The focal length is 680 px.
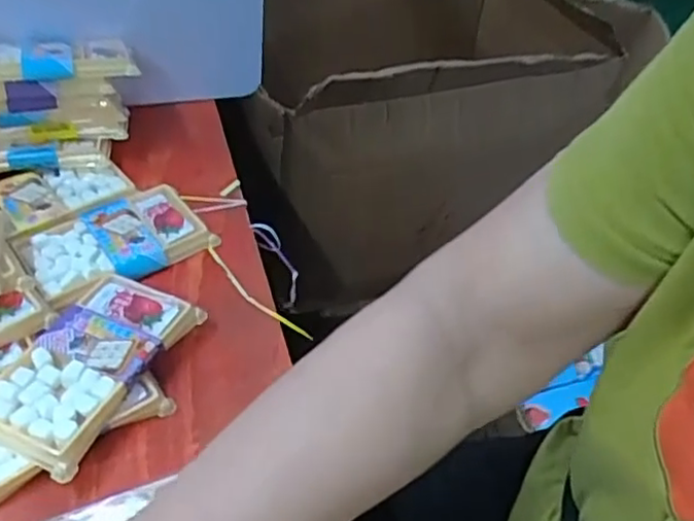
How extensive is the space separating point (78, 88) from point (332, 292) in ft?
1.623

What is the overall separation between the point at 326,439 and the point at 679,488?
0.452 feet

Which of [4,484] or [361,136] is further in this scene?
[361,136]

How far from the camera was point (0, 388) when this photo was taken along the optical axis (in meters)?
0.392

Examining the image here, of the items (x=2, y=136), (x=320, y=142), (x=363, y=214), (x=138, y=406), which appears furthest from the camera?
(x=363, y=214)

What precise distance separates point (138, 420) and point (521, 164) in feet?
2.148

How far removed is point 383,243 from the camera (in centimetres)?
92.5

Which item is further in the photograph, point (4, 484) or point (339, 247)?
point (339, 247)

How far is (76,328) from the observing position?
42.4cm

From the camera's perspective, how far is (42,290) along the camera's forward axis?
0.470 m

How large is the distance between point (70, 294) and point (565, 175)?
13.55 inches

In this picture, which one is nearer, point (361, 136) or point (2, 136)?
point (2, 136)

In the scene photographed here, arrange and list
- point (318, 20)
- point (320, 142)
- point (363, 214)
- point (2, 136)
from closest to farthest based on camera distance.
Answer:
point (2, 136) → point (320, 142) → point (363, 214) → point (318, 20)

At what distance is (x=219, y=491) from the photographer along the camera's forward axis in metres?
0.273

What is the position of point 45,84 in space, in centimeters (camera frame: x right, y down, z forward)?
(-23.8, -13.9, 53.0)

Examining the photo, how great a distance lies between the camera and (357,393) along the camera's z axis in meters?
0.292

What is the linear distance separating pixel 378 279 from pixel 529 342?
66.9 cm

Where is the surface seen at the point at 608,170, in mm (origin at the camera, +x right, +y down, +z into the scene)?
(100, -35, 262)

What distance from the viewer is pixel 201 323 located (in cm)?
45.9

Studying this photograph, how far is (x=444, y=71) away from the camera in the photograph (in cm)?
78.1

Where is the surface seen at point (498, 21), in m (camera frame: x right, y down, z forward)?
(0.258, -0.407, 1.152)

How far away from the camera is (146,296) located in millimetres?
456

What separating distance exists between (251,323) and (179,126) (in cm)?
24.9
